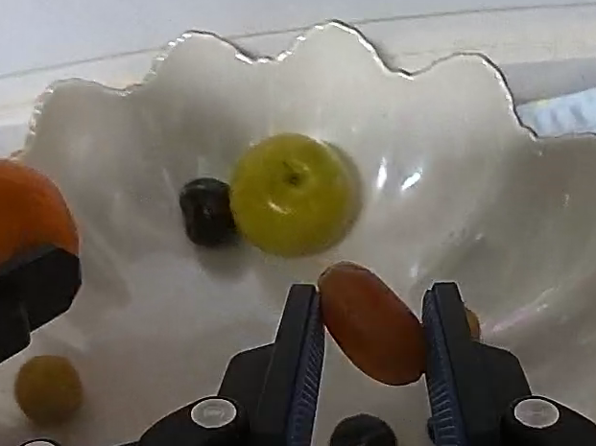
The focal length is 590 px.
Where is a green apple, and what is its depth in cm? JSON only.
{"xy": [293, 194], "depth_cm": 21.5}
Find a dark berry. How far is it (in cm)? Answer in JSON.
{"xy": [206, 213], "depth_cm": 23.5}
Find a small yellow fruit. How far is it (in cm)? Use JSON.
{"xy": [48, 386], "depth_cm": 18.4}
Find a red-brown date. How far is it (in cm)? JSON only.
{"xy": [371, 323], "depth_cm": 11.1}
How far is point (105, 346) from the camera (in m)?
0.212
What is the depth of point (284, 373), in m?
0.087
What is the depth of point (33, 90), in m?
0.273
